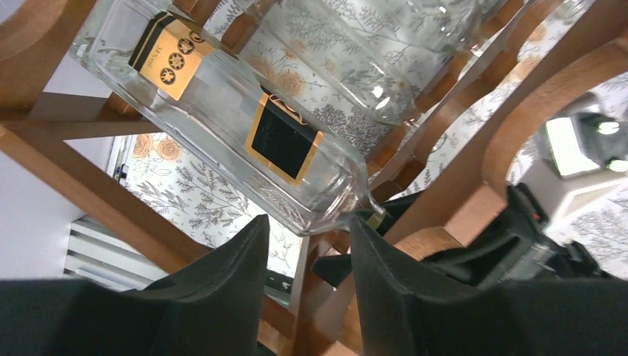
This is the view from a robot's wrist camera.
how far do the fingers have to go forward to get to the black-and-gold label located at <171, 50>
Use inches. 3.8
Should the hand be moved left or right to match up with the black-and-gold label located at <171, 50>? left
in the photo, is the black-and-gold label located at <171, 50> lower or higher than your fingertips higher
